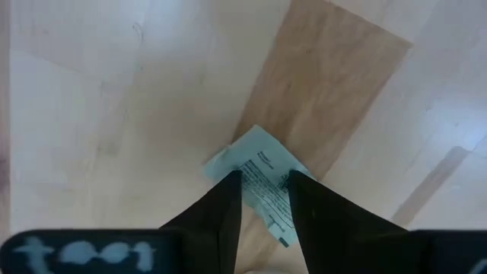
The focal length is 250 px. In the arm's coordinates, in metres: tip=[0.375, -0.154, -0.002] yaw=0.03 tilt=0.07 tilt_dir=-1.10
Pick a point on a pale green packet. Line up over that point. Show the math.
Pale green packet: pixel (256, 155)
Going straight down, the gripper lands at: (267, 179)
Gap right in the image ≈ -0.006 m
Gap up in the image ≈ 0.012 m
Image right, in the arm's axes = (cos(yaw), sin(yaw)) = (cos(0.03), sin(0.03)) = (1.000, 0.030)
Image up, in the arm's axes = (-sin(yaw), cos(yaw)) = (-0.030, 1.000)
Move = gap right × image right + gap up × image up = -0.006 × (1.000, 0.030) + 0.012 × (-0.030, 1.000) = (-0.006, 0.012) m
New position = tip + move = (0.375, -0.154) + (-0.006, 0.012) = (0.369, -0.142) m
Distance to move = √((-0.006)² + 0.012²) = 0.013 m
Lined up before the move (within 0.02 m)? 0.013 < 0.02, so yes
